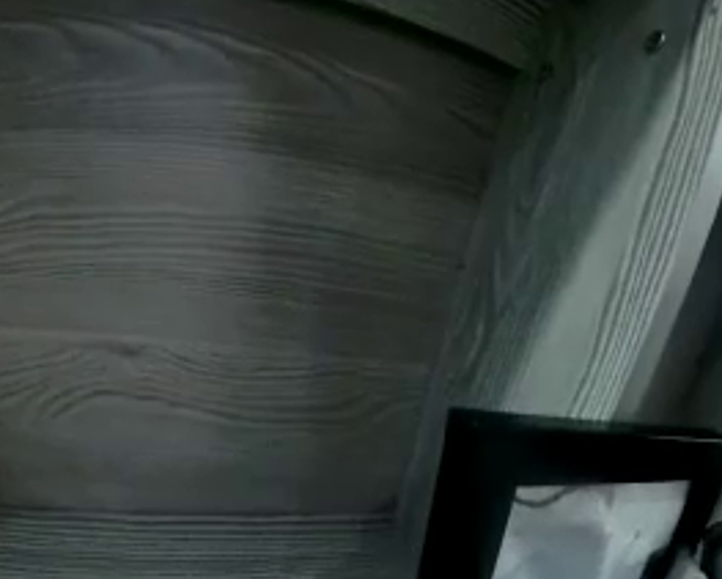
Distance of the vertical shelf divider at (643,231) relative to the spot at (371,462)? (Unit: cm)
Straight line: 20.4 centimetres.
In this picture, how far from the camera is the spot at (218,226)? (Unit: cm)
Around 20.5 centimetres.
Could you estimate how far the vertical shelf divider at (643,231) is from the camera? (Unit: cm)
Estimated at 10.8 centimetres.
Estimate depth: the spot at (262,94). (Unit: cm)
It's roughly 19.5 centimetres from the lens.
